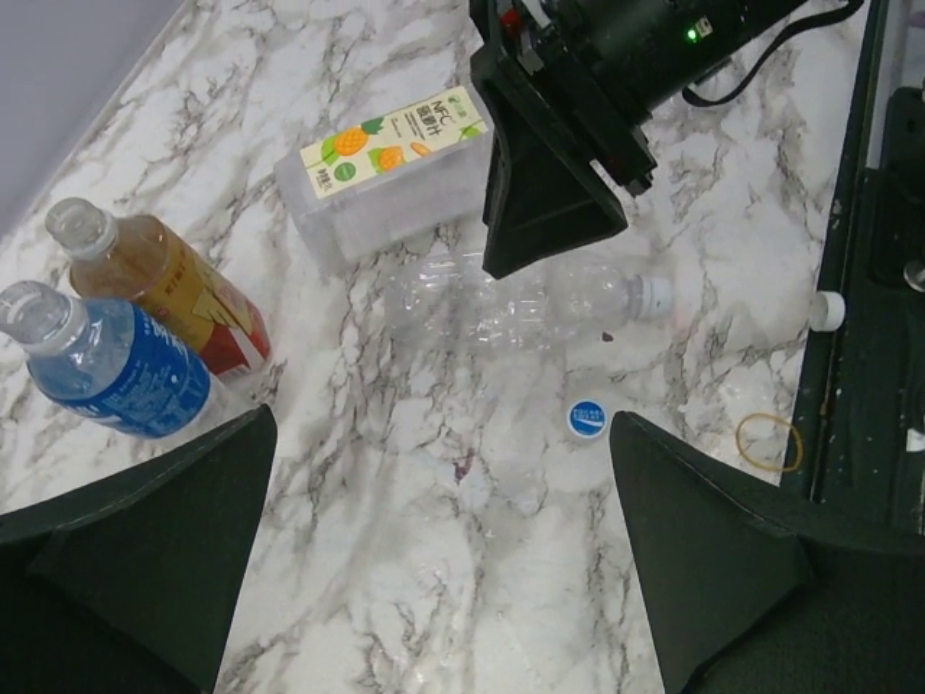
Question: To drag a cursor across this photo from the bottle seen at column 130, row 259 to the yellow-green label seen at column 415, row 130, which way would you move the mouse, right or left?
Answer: Right.

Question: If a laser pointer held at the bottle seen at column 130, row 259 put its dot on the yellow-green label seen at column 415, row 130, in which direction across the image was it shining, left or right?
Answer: Right.

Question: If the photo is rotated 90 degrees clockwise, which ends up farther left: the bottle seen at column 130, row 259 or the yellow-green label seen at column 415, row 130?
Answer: The bottle.

